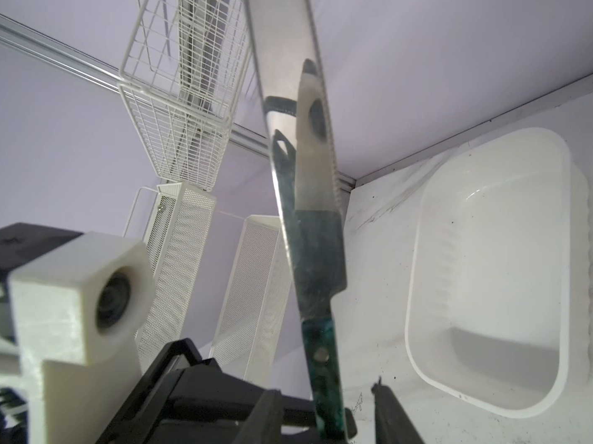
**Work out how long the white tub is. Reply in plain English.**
My estimate is 24.3 cm.

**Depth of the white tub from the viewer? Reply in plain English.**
Estimated at 31.2 cm.

